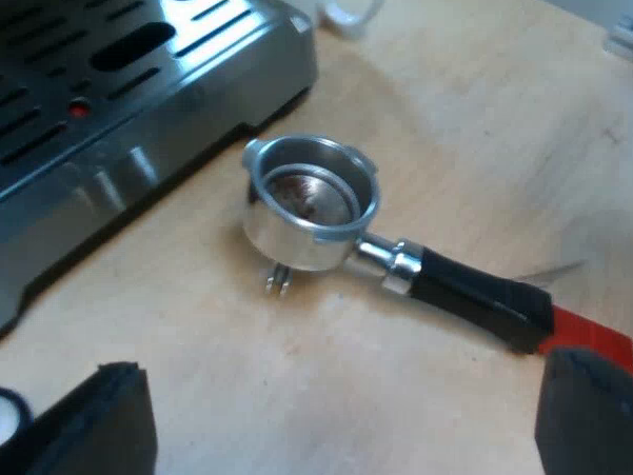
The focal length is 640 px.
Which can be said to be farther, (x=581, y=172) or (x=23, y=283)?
(x=581, y=172)

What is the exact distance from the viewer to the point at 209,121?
0.339 meters

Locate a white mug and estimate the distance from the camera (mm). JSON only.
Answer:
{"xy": [345, 26], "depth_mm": 470}

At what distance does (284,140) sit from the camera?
0.966 feet

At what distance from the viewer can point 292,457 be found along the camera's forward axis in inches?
10.47

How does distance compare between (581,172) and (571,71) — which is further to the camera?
(571,71)

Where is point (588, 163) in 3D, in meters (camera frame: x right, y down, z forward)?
(0.182, -0.049, 0.428)

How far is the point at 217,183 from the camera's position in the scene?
14.31 inches

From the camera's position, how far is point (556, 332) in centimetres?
30.3

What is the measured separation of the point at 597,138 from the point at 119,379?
1.391 feet

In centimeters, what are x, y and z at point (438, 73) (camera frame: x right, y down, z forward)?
(8.9, -12.0, 47.2)

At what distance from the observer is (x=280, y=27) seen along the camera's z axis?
1.227 feet

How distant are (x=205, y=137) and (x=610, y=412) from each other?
0.281 m

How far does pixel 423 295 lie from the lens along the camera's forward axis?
30.4 centimetres

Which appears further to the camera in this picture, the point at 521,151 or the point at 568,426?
the point at 521,151

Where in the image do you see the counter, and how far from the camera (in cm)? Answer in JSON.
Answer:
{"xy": [456, 117], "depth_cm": 44.0}

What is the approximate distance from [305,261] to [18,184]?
12.2 centimetres

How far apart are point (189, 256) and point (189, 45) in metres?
0.113

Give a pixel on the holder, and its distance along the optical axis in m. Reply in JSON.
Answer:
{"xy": [299, 238], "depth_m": 0.270}

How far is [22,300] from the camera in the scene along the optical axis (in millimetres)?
296
